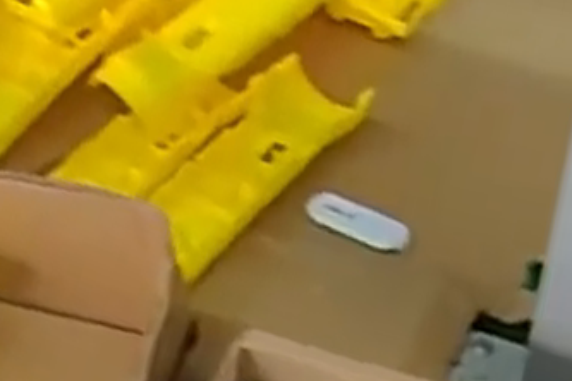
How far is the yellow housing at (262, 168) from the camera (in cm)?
55.9
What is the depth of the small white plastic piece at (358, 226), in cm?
55.4
